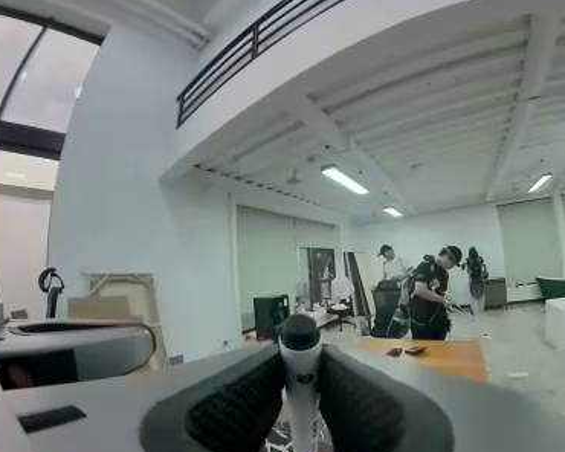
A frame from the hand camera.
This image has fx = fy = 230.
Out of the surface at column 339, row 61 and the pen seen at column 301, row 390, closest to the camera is the pen seen at column 301, row 390.
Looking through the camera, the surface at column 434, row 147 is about 2.66 meters away.
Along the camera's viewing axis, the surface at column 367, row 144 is 2.71 meters out.
